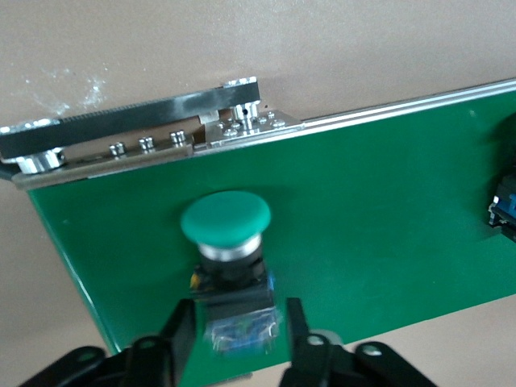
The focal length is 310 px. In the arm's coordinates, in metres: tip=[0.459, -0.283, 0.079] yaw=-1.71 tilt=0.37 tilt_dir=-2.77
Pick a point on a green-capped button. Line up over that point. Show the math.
Green-capped button: at (222, 219)
Going straight down, the gripper lands at: (240, 315)
Offset right in the image ≈ -0.006 m
Offset up in the image ≈ 0.054 m
Image right, in the arm's axes = (cos(yaw), sin(yaw)) = (cos(-1.71), sin(-1.71)) = (-0.139, -0.990)
Image up, in the arm's axes = (-sin(yaw), cos(yaw)) = (0.990, -0.139)
Move = offset right × image right + offset up × image up = -0.006 × (-0.139, -0.990) + 0.054 × (0.990, -0.139) = (0.054, -0.002) m
Target = tip + move = (0.459, -0.283) + (0.054, -0.002) = (0.513, -0.285) m
Distance to move = √(0.054² + (-0.002)²) = 0.054 m
Lined up already (within 0.02 m)? 0.054 ≥ 0.02, so no
